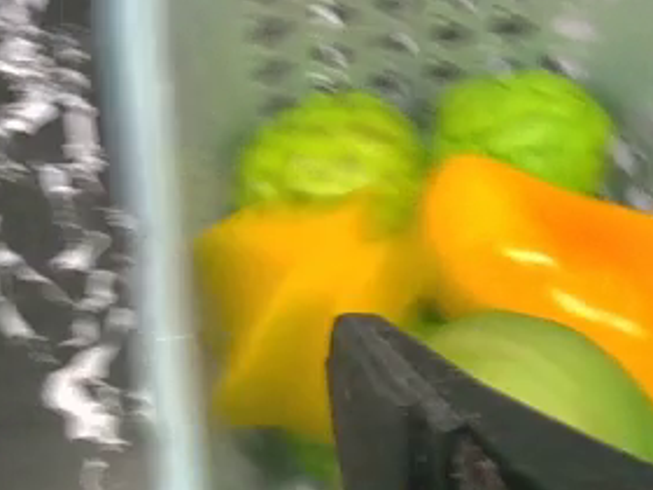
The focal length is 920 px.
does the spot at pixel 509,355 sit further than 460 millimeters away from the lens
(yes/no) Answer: no
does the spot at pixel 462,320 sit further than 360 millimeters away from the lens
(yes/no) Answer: no
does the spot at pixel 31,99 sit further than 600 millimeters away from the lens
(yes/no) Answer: no
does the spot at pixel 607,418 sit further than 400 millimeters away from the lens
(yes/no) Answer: no
